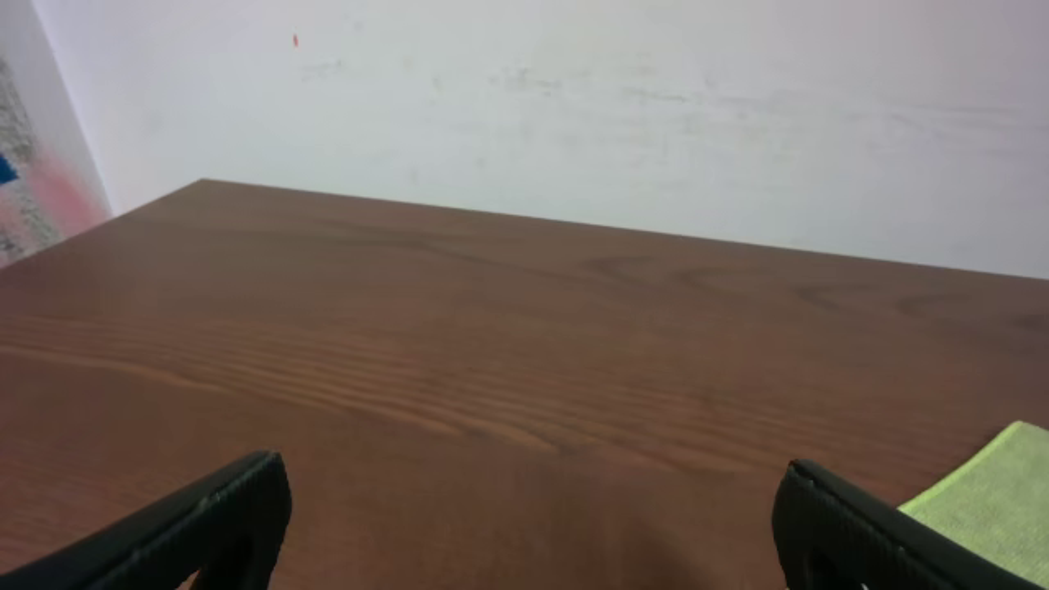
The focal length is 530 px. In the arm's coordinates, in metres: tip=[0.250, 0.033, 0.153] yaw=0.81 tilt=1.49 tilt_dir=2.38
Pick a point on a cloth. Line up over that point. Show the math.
Cloth: at (985, 507)
Where the gripper would land: below the picture
Offset right in the picture ≈ 0.267 m
Offset up in the picture ≈ 0.131 m
Picture right, in the arm's axes = (cos(yaw), sin(yaw)) = (cos(0.81), sin(0.81)) = (0.689, 0.724)
Picture up, in the arm's axes = (-sin(yaw), cos(yaw)) = (-0.724, 0.689)
Move = offset right × picture right + offset up × picture up = 0.267 × (0.689, 0.724) + 0.131 × (-0.724, 0.689) = (0.089, 0.284) m
Target = tip + move = (0.250, 0.033) + (0.089, 0.284) = (0.339, 0.317) m
Distance to move = √(0.089² + 0.284²) = 0.298 m
Lined up before the move (within 0.02 m)? 0.298 ≥ 0.02, so no
